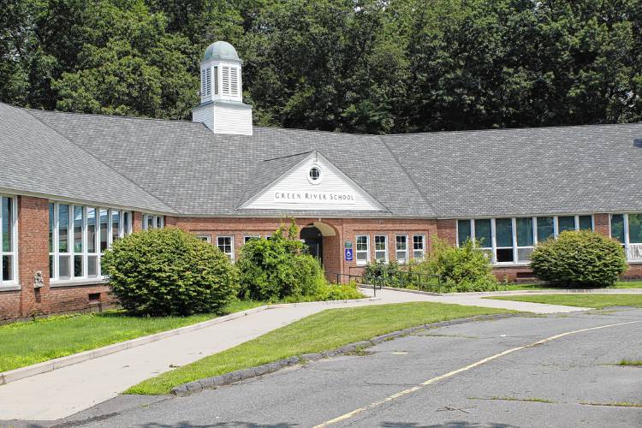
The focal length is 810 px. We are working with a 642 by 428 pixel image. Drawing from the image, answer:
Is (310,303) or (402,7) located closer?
(310,303)

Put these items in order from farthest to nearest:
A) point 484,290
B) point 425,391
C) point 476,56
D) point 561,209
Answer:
1. point 476,56
2. point 561,209
3. point 484,290
4. point 425,391

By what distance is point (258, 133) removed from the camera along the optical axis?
136ft

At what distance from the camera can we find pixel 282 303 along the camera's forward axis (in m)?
26.1

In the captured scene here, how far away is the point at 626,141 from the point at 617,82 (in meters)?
10.8

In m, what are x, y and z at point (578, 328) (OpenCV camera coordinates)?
(5.90, 2.62, 18.69)

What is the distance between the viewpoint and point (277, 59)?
5906 cm

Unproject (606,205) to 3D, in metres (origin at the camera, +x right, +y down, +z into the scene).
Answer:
(13.31, -0.38, 37.97)

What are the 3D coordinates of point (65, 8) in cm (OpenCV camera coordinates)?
(-1643, -1318, 5234)

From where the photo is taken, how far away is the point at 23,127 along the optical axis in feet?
95.1

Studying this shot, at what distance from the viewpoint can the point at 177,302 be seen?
70.3ft

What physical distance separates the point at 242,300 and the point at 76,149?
10.4 meters

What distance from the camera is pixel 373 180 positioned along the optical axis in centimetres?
4019

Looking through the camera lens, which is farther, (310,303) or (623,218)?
(623,218)

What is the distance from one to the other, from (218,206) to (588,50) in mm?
30647

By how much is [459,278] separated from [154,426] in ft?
79.0

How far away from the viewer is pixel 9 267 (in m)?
22.0

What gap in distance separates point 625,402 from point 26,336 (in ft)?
41.5

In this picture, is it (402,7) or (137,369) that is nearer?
(137,369)

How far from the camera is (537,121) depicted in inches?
2256

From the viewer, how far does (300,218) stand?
119 ft

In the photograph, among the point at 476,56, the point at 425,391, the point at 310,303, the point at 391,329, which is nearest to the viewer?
the point at 425,391

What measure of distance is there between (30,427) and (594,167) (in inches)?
1428
